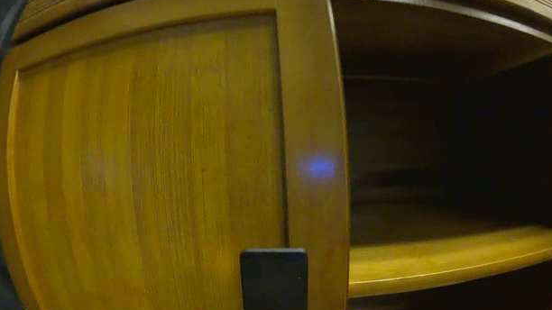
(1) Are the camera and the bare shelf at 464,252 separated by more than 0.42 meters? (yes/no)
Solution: no
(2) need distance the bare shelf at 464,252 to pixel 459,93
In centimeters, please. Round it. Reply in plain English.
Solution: Measured in 3D, the distance from the bare shelf at 464,252 to pixel 459,93 is 36 centimeters.
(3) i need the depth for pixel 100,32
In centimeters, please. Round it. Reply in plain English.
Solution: The estimated depth of pixel 100,32 from the camera is 16 centimeters.
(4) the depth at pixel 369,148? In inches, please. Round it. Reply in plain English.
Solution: In camera coordinates, pixel 369,148 has a depth of 19 inches.
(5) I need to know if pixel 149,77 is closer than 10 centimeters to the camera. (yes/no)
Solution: no
